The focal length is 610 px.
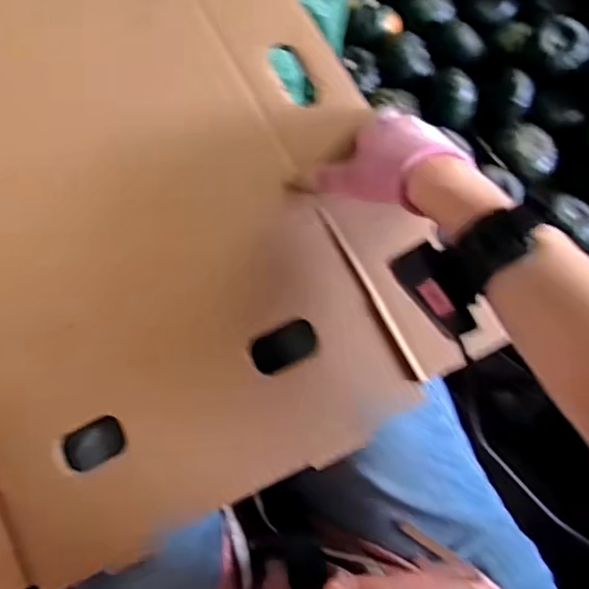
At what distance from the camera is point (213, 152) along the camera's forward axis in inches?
20.32

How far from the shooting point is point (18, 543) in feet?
1.478

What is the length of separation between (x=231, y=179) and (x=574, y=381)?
0.291 meters

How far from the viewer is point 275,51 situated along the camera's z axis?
1.801ft

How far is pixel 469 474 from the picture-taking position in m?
0.536

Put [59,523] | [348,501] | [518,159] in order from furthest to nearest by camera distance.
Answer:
[518,159], [348,501], [59,523]

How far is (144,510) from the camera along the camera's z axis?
47.6 cm

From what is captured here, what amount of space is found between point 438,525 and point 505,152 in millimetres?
646

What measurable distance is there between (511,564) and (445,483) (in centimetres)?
7.8

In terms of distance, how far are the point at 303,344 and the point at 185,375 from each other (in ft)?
0.328

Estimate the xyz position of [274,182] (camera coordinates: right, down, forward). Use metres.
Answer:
(-0.019, -0.095, 0.513)

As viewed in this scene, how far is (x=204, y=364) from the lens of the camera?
502 mm

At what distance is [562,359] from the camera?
38.0 centimetres

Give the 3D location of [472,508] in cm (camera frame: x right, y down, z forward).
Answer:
(13.8, 17.0, 52.0)

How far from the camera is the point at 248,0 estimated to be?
555 mm

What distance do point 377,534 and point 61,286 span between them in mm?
328

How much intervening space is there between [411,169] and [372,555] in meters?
0.304

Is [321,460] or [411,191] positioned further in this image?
[321,460]

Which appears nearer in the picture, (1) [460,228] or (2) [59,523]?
(1) [460,228]

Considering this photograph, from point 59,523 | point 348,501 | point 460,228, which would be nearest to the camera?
point 460,228

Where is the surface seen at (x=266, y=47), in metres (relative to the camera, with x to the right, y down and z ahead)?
(-0.027, -0.226, 0.550)

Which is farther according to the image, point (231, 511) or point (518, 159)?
point (518, 159)

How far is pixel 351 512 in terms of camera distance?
511 millimetres
